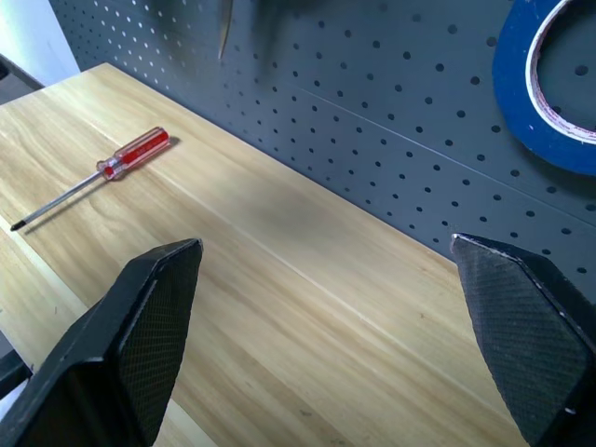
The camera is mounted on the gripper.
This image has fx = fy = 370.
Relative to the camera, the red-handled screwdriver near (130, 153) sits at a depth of 16 inches.
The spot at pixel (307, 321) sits 12 inches from the camera.
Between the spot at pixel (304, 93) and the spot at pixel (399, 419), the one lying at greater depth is the spot at pixel (304, 93).
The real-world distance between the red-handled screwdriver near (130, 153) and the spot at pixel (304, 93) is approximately 8 inches.
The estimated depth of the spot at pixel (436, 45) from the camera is 10 inches.
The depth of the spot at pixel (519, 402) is 3 inches.
